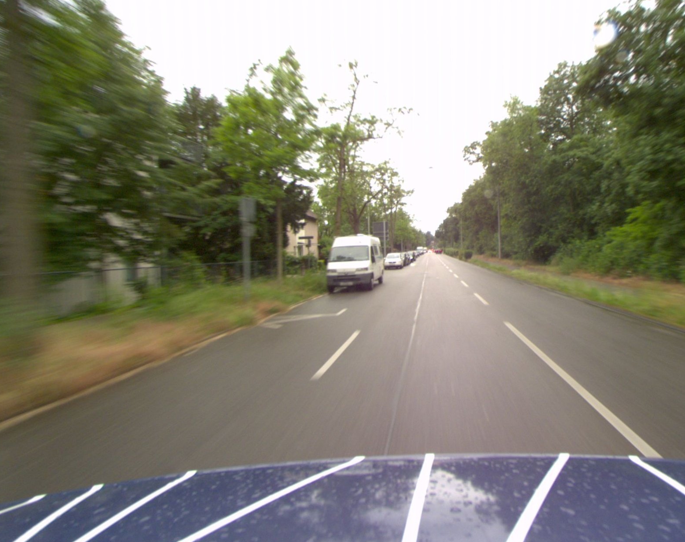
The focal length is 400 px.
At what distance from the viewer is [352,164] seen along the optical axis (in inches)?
1082

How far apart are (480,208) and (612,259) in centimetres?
5217

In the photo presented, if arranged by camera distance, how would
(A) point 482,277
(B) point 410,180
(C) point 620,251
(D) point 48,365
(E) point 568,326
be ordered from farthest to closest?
(B) point 410,180
(A) point 482,277
(C) point 620,251
(E) point 568,326
(D) point 48,365

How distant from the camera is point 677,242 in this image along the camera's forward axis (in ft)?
50.8

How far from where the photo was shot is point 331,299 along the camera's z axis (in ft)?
51.8

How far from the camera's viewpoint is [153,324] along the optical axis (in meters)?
9.48

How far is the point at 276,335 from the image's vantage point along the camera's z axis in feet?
30.4

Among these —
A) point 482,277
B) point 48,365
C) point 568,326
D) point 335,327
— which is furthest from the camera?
point 482,277

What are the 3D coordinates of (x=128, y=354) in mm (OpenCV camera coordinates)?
(-3147, 1276, 7115)

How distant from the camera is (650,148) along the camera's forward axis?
15.2 meters

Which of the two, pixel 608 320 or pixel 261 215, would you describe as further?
pixel 261 215

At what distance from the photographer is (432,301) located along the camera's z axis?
12.9 m

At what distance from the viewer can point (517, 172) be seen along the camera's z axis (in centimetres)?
3567

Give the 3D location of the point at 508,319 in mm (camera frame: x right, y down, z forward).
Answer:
(4023, 1175, 8958)

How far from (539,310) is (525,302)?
1.95 m

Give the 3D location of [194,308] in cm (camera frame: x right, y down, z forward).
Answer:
(-317, 84, 1012)

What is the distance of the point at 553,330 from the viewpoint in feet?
24.9

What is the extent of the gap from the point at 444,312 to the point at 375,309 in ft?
7.02

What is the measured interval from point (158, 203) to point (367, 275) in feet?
25.3

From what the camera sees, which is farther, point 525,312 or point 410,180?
point 410,180

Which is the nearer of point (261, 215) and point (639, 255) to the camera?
point (639, 255)

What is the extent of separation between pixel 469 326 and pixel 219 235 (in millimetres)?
20580

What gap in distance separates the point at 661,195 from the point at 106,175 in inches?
860
